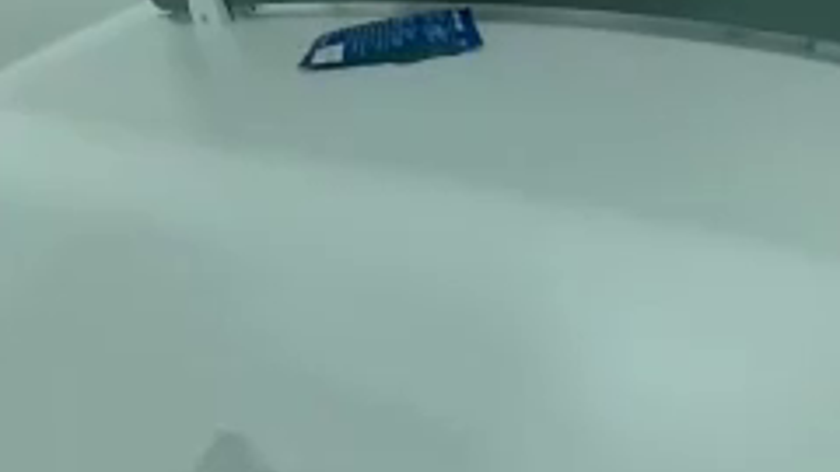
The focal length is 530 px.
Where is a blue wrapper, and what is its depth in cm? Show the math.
Pixel: (414, 33)
Edge pixels: (307, 54), (473, 27)
Size in pixels = sqrt((473 - 307)^2 + (54 - 27)^2) = 168 px
Actual size: about 11.4 cm
Distance from the camera = focal length * actual size / size in pixels = 530 * 11.4 / 168 = 36.0 cm
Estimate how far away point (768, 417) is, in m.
0.126
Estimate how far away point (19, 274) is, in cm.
20.5
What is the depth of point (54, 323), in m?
0.179
